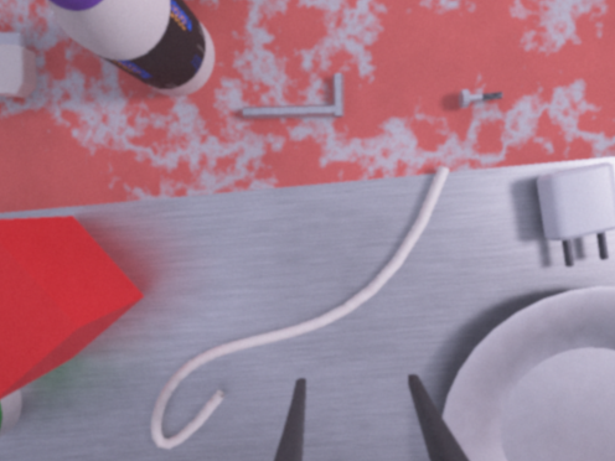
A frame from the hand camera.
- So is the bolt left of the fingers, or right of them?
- Going by the photo, right.
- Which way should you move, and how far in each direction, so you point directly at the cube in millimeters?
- 141 mm to the left and 30 mm up.
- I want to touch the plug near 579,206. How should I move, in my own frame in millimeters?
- Go 121 mm to the right, 65 mm up and 61 mm forward.
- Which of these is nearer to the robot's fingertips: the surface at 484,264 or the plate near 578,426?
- The surface at 484,264 is the nearer one.
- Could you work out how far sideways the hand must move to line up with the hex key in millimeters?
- My estimate is 25 mm to the left.
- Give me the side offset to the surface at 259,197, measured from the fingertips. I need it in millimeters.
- It comes to 51 mm to the left.
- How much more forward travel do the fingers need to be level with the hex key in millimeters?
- Roughly 89 mm.
